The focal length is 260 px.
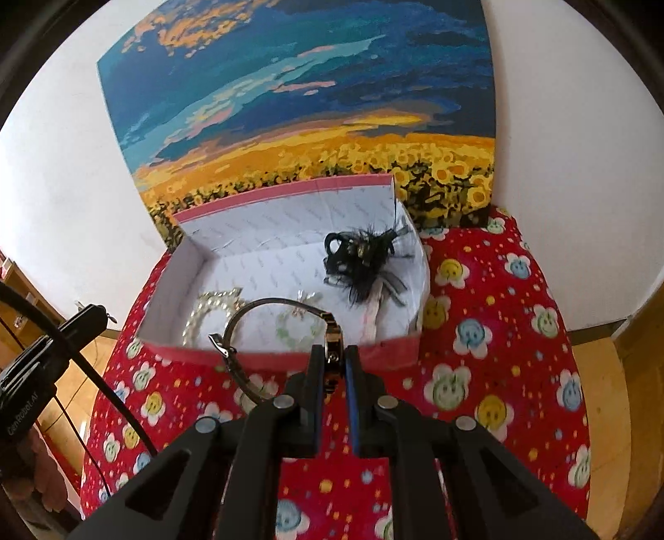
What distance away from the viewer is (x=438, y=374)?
0.584 feet

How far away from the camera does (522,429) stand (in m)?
0.125

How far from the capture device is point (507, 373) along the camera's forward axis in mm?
161

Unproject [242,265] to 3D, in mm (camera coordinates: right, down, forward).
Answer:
(-115, -7, 316)

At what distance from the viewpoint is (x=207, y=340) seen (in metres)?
0.243

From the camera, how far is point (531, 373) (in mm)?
153

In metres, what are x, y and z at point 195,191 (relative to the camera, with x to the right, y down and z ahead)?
(-0.187, -0.110, 0.303)

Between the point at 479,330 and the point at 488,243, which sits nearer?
the point at 479,330

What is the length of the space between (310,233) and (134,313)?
30.1cm

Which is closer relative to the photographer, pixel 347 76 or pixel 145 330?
pixel 347 76

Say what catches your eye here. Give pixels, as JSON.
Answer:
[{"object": "wristwatch", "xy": [332, 333]}]

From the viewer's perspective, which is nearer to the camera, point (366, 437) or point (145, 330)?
point (366, 437)

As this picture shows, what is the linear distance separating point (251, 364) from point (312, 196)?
0.573ft

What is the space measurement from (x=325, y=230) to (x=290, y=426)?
252mm

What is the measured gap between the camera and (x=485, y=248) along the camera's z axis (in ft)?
0.844

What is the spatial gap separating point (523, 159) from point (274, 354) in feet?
1.238

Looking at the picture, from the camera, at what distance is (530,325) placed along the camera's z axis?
182 millimetres

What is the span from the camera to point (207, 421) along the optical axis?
0.201 ft
